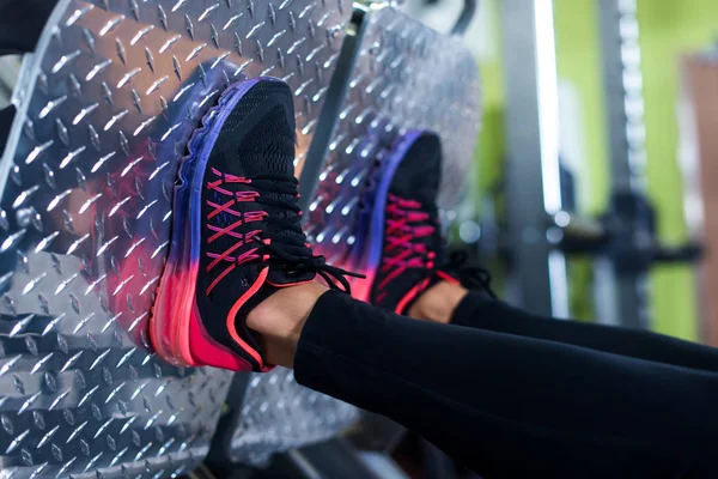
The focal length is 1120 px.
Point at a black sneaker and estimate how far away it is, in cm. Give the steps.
Position in the image: (233, 230)
Endpoints: (205, 364), (267, 79)
Apparent size = sqrt((267 - 205)^2 + (364 - 79)^2) = 292 px
Actual size ≈ 25.0 cm
Distance = focal length * actual size / apparent size = 1120 * 25.0 / 292 = 95.9 cm
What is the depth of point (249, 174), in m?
0.984
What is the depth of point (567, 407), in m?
0.824
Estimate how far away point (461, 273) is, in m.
1.220
